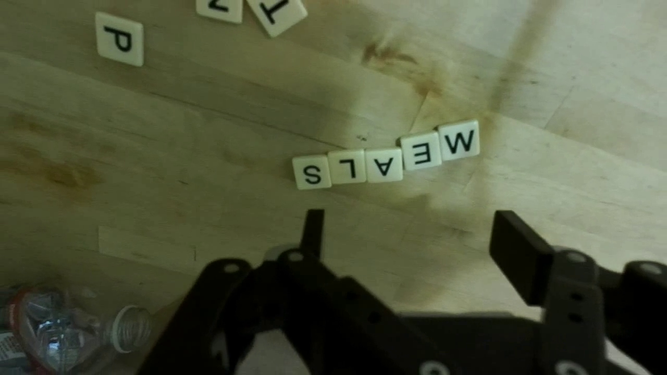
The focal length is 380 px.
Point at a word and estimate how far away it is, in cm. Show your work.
Position in the image: (373, 165)
Endpoints: (295, 180), (479, 140)
Span in the image = √((479 − 295)² + (180 − 140)²) = 188 px
Real span ≈ 9.5 cm
Distance = focal length × real span ÷ span in the image = 380 × 9.5 ÷ 188 = 19.2 cm
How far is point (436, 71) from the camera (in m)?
0.172
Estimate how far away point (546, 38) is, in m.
0.163
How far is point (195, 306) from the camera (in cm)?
9.5
